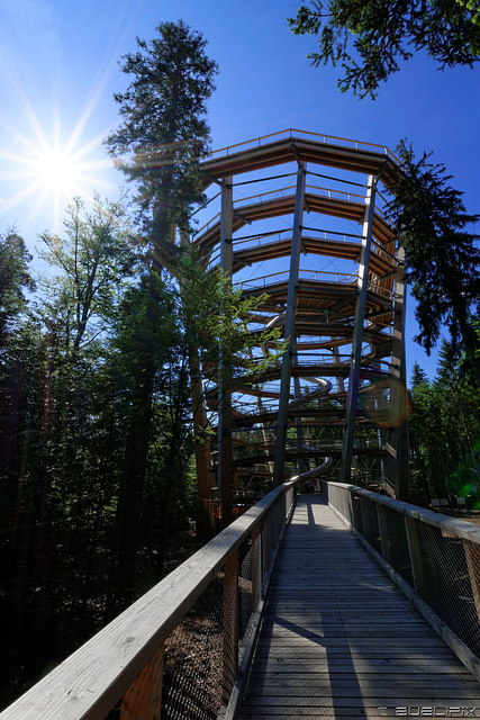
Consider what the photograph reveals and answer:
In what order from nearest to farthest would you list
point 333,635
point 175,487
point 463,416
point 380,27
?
1. point 333,635
2. point 380,27
3. point 175,487
4. point 463,416

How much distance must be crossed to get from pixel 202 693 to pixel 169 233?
13344mm

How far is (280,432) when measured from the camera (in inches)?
757

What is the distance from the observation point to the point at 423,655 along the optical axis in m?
3.03

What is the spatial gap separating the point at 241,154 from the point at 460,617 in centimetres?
2184

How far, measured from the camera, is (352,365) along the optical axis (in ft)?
66.4

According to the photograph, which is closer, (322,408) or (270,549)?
(270,549)

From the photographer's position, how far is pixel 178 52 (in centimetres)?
1429

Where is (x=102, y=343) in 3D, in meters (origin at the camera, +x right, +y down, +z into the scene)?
(-3.86, -0.46, 10.48)

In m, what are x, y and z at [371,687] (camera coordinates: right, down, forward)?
(0.93, 2.31, 2.62)

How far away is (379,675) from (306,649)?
651mm

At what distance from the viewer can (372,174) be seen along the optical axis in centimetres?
2117

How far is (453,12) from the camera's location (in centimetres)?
625

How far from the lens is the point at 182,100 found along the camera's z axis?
1399 cm

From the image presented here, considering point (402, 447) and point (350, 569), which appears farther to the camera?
point (402, 447)

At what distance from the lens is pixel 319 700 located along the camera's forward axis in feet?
8.25

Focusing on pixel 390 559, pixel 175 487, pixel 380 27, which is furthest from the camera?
pixel 175 487

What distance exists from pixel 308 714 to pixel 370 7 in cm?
958

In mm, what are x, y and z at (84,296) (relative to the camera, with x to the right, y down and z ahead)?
(-6243, -2556, 15000)

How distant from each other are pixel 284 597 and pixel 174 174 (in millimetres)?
13311

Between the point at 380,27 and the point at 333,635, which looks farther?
the point at 380,27

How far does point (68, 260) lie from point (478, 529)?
16.4m

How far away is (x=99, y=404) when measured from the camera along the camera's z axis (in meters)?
8.26
